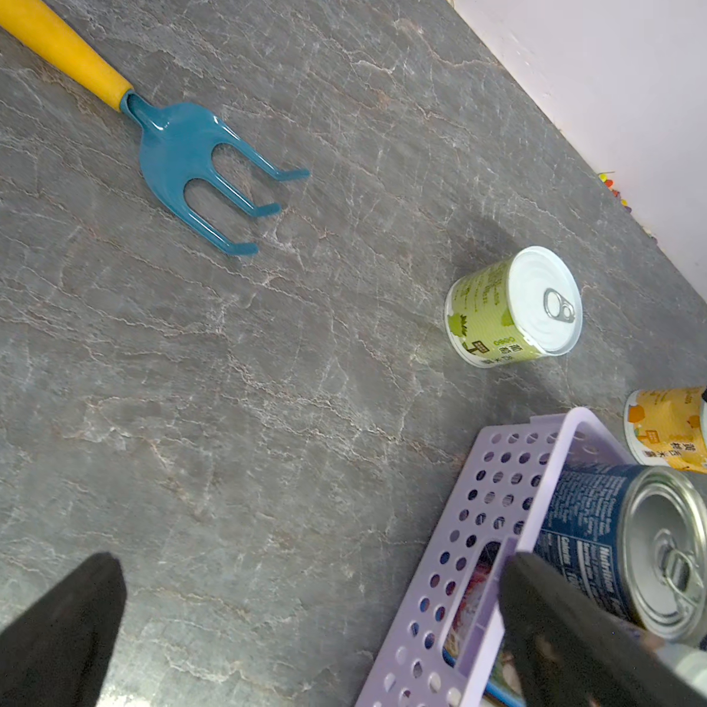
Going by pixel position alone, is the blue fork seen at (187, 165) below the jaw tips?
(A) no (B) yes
A
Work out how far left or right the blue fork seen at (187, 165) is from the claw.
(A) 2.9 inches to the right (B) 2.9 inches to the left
B
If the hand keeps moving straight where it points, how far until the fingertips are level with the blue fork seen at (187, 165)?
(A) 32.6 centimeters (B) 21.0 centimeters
B
